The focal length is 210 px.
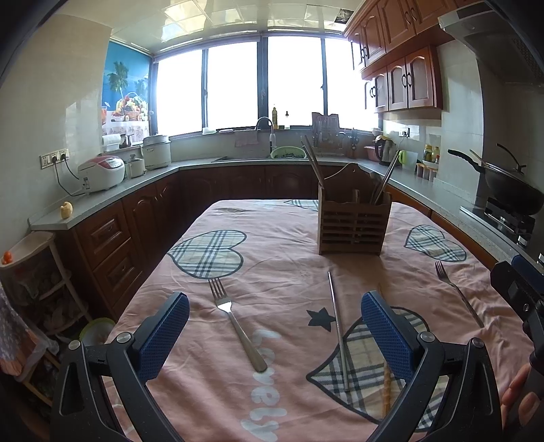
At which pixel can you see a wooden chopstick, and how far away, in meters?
(386, 390), 0.171 meters

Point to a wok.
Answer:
(510,183)

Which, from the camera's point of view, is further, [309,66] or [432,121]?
[309,66]

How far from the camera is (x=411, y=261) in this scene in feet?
1.344

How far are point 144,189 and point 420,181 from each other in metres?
1.729

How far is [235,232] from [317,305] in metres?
0.318

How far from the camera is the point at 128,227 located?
102.3 cm

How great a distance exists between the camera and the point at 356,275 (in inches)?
15.09

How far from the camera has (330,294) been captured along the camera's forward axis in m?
0.340

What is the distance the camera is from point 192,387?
7.31 inches

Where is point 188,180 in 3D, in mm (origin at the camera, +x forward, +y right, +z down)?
(1626, -732, -444)

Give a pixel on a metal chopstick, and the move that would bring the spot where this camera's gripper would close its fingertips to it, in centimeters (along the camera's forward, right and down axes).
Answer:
(338,329), offset (13.9, 9.2, 10.5)

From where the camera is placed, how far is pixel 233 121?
1.937 m

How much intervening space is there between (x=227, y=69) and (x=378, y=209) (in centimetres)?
221.8

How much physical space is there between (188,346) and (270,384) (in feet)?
0.402

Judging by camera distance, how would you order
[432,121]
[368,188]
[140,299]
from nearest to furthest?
[140,299]
[368,188]
[432,121]

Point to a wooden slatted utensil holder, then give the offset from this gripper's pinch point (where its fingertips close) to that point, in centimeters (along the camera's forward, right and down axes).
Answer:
(353, 223), offset (29.1, 16.7, -5.6)

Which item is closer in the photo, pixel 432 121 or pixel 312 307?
pixel 312 307

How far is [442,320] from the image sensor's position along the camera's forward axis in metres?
0.246

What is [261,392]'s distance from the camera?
18.9 cm

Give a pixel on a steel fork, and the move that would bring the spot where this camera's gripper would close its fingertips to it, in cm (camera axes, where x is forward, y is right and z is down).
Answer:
[236,321], offset (15.7, -5.7, 9.7)

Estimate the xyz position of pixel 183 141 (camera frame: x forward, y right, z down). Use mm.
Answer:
(2020, -1019, -1018)
